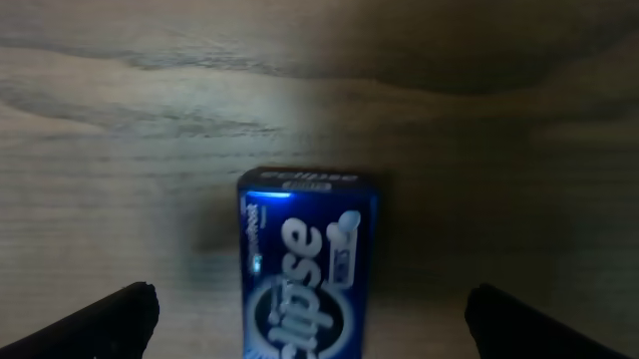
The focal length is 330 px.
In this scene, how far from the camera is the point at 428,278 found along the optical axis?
4.64 inches

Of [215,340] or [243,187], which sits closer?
[243,187]

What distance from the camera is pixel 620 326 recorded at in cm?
12.1

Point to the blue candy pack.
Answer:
(306, 254)

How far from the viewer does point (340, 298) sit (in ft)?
0.316

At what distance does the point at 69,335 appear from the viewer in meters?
0.063

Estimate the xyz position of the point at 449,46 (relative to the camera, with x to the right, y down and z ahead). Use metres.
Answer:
(0.039, -0.040, 0.100)

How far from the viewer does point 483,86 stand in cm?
10.2

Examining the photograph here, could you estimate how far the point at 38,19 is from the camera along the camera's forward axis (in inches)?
3.91

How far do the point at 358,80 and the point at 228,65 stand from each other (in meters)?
0.041

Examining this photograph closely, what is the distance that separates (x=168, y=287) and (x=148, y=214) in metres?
0.029

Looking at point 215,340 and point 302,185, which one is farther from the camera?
point 215,340

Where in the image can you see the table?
[520,118]

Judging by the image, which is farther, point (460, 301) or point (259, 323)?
point (460, 301)

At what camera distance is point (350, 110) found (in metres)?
0.105

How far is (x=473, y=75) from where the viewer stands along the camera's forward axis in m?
0.101

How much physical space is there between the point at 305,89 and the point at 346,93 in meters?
0.013

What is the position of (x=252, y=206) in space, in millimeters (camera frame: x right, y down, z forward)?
(-19, 7, 91)
